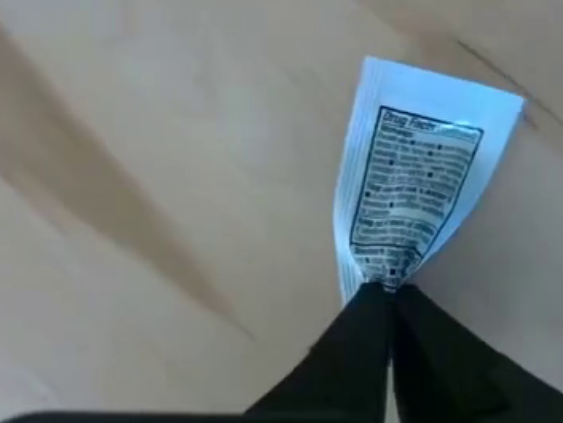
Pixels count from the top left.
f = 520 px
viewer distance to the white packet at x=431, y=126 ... 9.1 centimeters
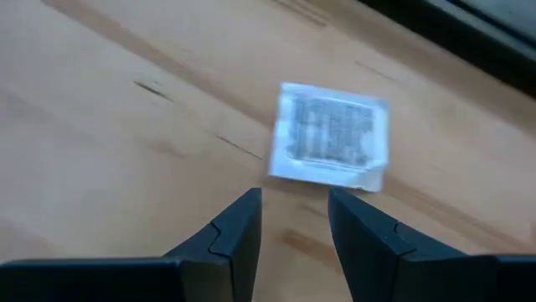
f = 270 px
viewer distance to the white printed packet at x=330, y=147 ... 12.8 centimeters
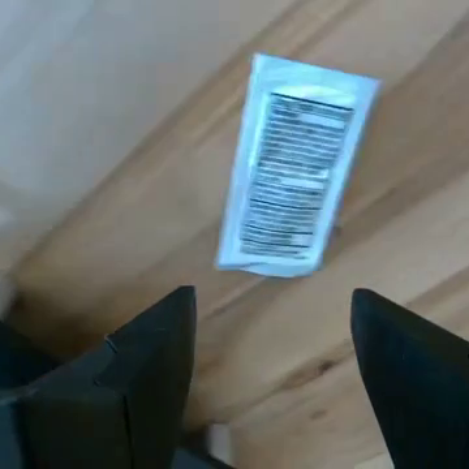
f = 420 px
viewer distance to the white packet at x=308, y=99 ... 10.6 centimeters
